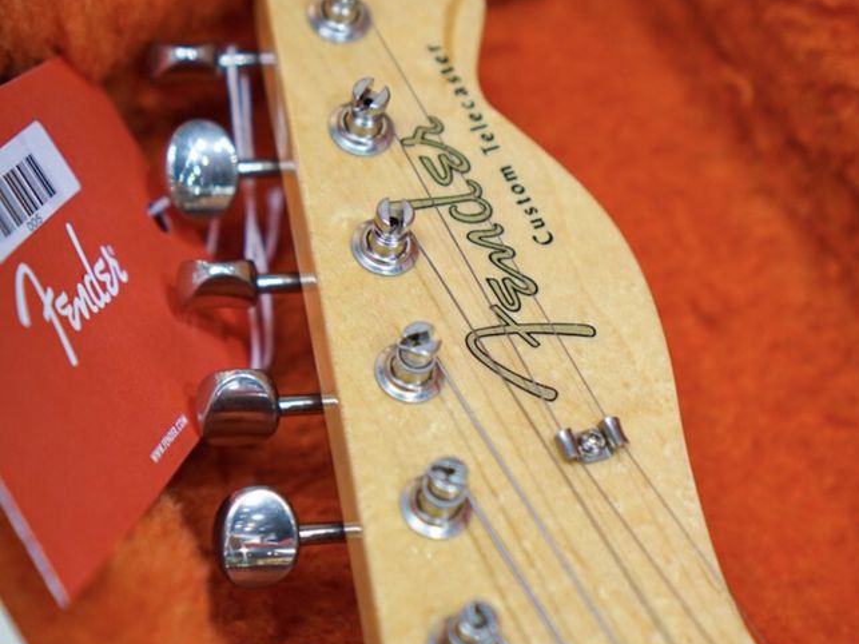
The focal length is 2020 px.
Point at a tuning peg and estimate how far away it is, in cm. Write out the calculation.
Pixel: (265, 536)
Edge pixels: (214, 543), (357, 529)
Apparent span = √((357 - 214)² + (543 - 529)²) = 144 px
True span ≈ 2.4 cm
Distance = focal length × true span / apparent span = 2020 × 2.4 / 144 = 33.7 cm
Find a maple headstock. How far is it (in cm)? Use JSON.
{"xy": [497, 404], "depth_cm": 34.6}
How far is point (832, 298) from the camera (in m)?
0.426
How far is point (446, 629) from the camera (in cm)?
32.2
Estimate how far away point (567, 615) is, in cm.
33.0
